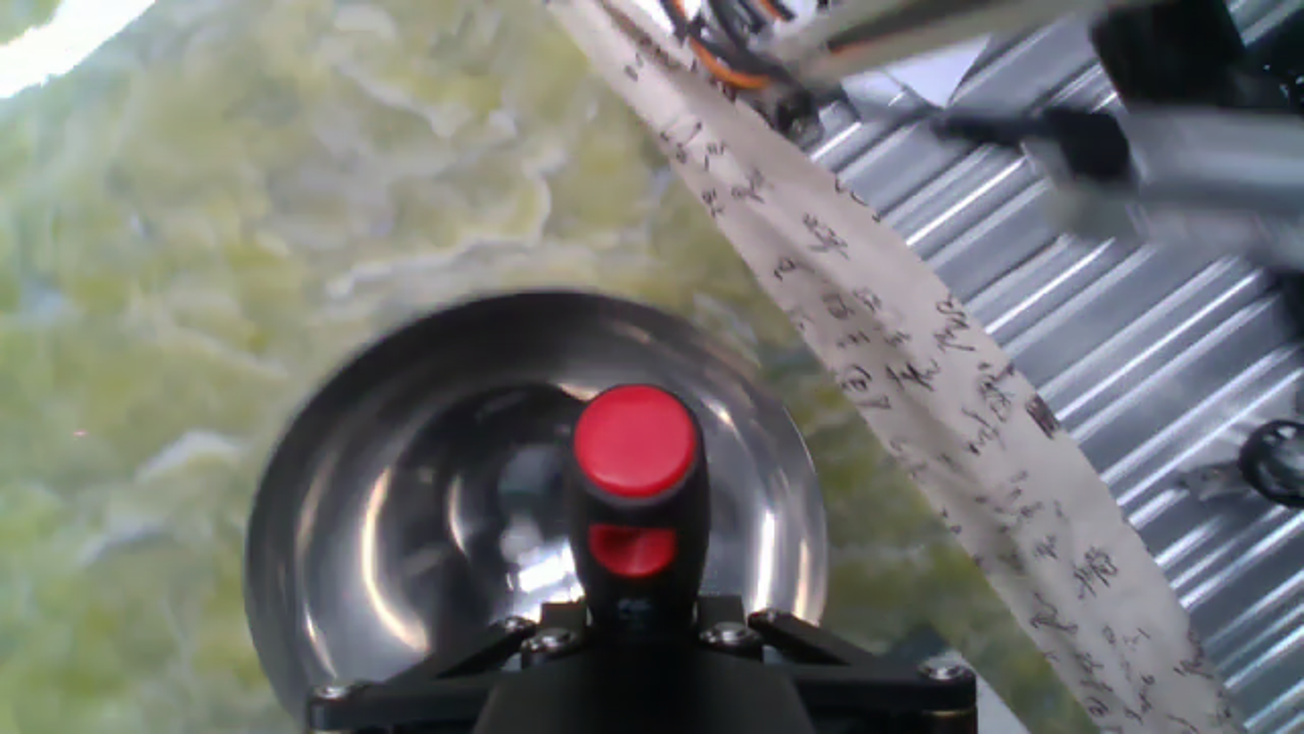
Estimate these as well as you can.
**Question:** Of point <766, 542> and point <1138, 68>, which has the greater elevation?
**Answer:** Point <1138, 68>

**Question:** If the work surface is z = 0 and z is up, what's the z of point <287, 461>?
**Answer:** 0.121 m

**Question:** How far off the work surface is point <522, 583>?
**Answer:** 0.017 m

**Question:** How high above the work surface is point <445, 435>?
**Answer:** 0.058 m

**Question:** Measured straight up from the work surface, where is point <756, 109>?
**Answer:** 0.018 m

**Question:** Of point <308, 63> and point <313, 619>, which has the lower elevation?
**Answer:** Point <308, 63>

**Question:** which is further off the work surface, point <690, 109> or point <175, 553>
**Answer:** Point <690, 109>

